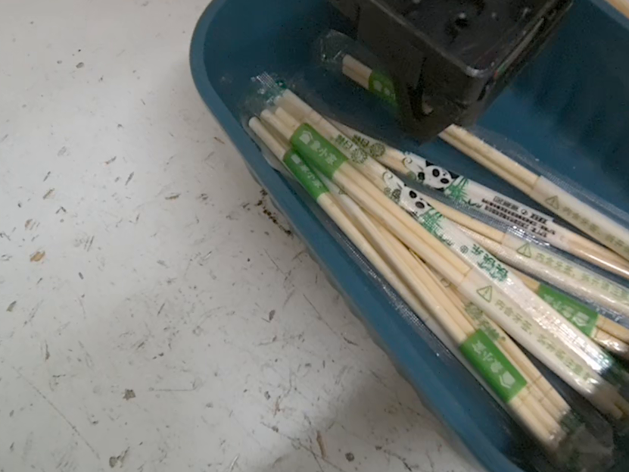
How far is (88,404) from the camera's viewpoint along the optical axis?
0.218 meters

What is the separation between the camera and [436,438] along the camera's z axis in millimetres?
199

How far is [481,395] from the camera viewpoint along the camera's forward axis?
0.684 feet

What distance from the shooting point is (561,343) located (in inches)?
8.11

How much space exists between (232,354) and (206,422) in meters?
0.028

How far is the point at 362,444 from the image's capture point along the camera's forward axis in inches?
7.90

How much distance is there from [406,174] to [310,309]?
82mm

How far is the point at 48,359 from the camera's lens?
0.747 feet

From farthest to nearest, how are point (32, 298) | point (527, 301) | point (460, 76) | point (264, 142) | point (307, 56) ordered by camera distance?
point (307, 56)
point (264, 142)
point (32, 298)
point (527, 301)
point (460, 76)

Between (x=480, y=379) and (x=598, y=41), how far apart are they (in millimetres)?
156

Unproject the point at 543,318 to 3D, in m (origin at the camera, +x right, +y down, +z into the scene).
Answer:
(0.099, 0.034, 0.211)

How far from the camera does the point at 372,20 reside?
0.172 m

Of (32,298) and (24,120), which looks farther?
(24,120)

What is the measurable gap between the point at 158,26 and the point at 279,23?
0.281ft

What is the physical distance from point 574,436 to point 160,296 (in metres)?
0.184

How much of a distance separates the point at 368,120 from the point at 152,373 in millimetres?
162

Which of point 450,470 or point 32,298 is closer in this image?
point 450,470

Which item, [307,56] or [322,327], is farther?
[307,56]

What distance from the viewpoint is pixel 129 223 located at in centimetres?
25.6

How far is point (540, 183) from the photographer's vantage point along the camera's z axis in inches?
9.64

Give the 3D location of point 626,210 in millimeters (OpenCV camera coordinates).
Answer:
(157, -12, 241)

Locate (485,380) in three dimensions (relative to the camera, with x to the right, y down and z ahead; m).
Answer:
(0.072, 0.057, 0.206)

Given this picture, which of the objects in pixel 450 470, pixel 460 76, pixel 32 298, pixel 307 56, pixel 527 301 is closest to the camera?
pixel 460 76
